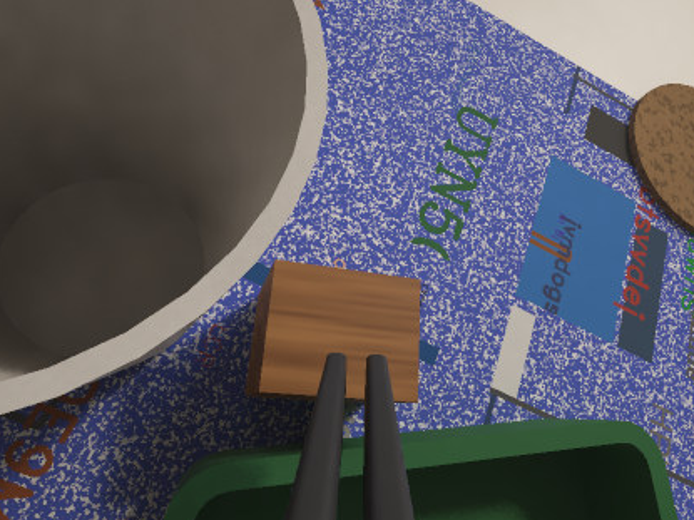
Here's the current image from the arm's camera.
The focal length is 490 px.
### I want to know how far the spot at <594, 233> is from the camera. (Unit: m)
About 0.214 meters from the camera.

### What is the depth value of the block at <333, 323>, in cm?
About 12.6 centimeters from the camera.

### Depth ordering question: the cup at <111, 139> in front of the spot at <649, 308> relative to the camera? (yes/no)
Yes.

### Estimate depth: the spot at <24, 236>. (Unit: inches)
Estimated at 5.9 inches.

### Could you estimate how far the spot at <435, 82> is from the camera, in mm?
Maybe 214 millimeters.

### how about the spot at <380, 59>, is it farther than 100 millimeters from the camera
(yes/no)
Yes.

